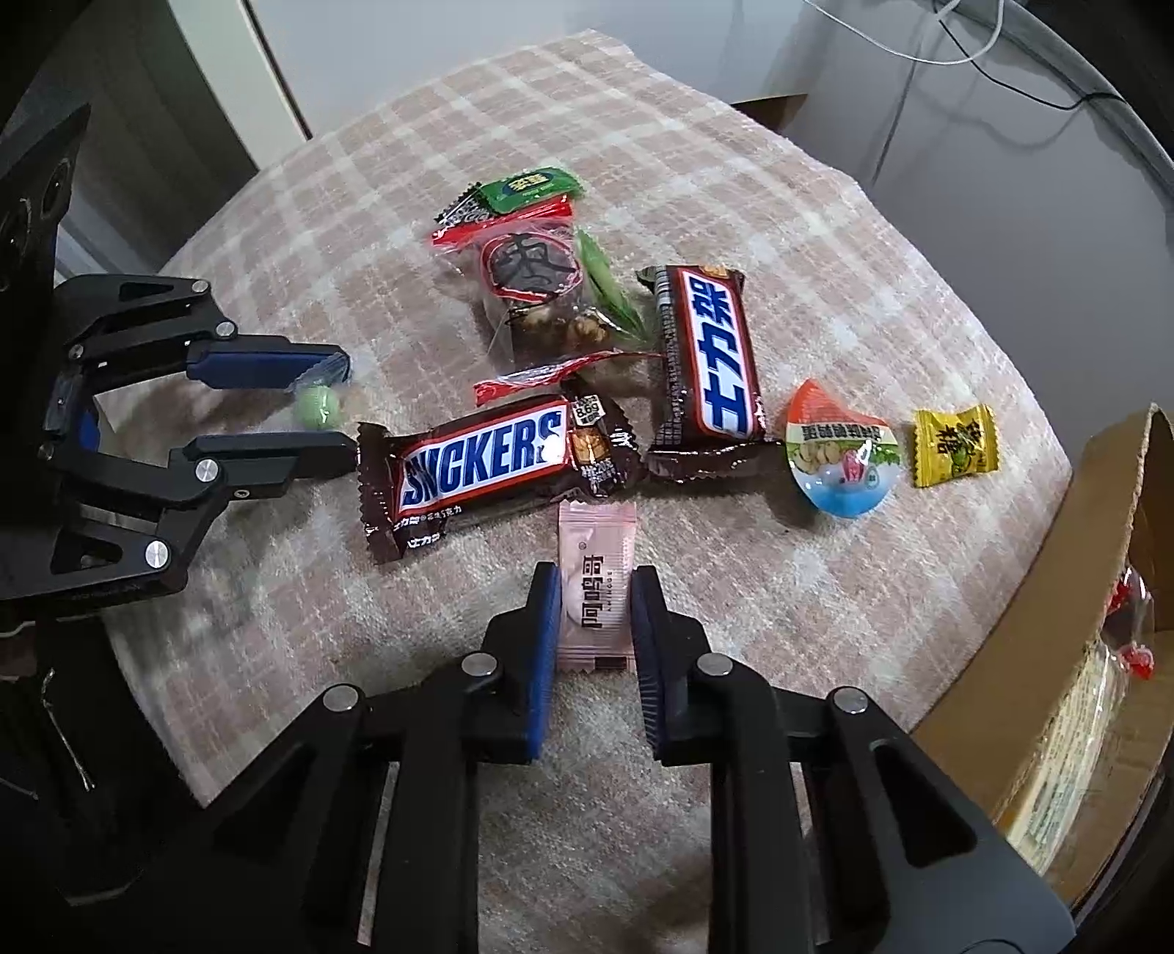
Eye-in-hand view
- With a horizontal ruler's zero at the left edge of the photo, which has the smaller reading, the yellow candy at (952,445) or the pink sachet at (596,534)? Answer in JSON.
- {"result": "the pink sachet"}
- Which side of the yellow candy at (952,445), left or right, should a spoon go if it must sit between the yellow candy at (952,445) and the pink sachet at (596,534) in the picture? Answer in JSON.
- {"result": "left"}
